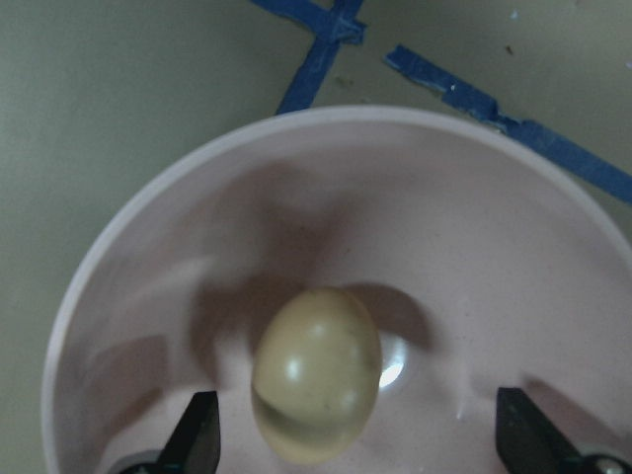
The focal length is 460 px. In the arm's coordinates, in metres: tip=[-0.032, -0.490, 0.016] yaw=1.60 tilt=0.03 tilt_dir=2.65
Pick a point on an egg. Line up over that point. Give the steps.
Egg: at (317, 369)
Going straight down, the gripper lands at: (354, 402)
Gap right in the image: about -0.012 m
Gap up in the image: about 0.019 m
Image right, in the arm's axes = (cos(yaw), sin(yaw)) = (cos(1.60), sin(1.60)) = (-0.029, 1.000)
Image up, in the arm's axes = (-sin(yaw), cos(yaw)) = (-1.000, -0.029)
Move = gap right * image right + gap up * image up = -0.012 * (-0.029, 1.000) + 0.019 * (-1.000, -0.029) = (-0.019, -0.013) m
Goal = tip + move = (-0.032, -0.490) + (-0.019, -0.013) = (-0.051, -0.503) m
Distance to move = sqrt((-0.019)^2 + (-0.013)^2) = 0.023 m
Already lined up (within 0.02 m)? 0.023 >= 0.02, so no
